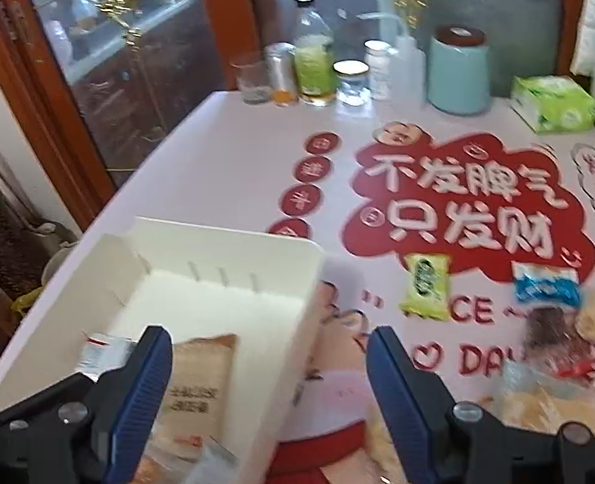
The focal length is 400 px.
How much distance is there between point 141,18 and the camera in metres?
0.760

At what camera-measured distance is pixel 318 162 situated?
56.7 cm

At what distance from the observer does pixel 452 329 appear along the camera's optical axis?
1.168 feet

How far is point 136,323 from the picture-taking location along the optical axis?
409mm

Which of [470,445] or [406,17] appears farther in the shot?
[406,17]

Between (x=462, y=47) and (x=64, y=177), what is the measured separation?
1.225 metres

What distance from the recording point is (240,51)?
72.8 cm

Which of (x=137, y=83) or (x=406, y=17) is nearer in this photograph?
(x=406, y=17)

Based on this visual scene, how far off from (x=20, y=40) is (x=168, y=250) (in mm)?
983

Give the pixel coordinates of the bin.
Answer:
[281,335]

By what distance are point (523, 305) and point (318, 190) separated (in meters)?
0.296

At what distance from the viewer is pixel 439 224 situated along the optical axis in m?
0.449

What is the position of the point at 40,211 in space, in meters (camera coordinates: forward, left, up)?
(1.354, 1.022, 0.115)

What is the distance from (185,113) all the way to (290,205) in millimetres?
577

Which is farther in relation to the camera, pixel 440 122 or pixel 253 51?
pixel 253 51

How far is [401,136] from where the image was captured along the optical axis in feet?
1.933

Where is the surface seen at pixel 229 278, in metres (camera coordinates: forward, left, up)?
(0.417, 0.072, -0.039)

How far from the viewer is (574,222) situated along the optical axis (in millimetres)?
414
